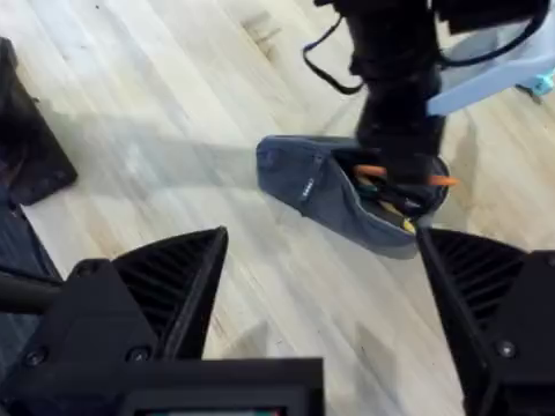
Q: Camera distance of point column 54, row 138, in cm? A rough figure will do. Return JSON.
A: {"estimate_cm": 55}
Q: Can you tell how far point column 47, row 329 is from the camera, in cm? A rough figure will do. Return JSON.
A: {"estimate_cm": 12}
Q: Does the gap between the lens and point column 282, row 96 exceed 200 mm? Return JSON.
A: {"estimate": true}
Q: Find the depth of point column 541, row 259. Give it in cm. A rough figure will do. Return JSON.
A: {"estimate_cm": 13}
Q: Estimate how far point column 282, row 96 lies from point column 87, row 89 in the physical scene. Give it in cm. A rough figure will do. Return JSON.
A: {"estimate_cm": 25}
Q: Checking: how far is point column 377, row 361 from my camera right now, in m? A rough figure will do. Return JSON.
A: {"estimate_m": 0.49}
